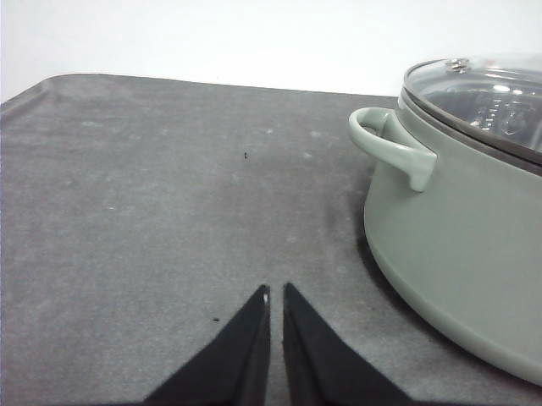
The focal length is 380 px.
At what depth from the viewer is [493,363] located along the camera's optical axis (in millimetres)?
229

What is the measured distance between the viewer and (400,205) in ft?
0.811

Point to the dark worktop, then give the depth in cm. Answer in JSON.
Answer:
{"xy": [170, 204], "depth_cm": 37.1}

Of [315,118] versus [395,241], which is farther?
[315,118]

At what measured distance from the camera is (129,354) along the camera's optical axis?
23.4 cm

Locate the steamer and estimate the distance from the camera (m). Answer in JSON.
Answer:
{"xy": [457, 220], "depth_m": 0.212}

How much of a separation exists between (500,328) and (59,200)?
1.198ft

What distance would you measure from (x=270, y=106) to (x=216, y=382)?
0.595 metres

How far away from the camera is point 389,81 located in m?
0.721

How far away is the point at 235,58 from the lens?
69.3 cm

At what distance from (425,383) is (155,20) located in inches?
26.23

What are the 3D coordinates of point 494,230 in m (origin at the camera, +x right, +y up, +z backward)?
(0.108, -0.014, -0.196)

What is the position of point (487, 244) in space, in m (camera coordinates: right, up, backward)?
(0.107, -0.022, -0.201)

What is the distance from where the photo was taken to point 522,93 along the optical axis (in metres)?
0.341

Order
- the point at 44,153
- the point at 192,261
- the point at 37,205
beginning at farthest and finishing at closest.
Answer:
the point at 44,153
the point at 37,205
the point at 192,261

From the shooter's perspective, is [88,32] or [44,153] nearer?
[44,153]

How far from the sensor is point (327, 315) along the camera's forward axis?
0.271 metres

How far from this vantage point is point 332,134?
1.808 ft

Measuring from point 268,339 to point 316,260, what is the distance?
0.687 feet
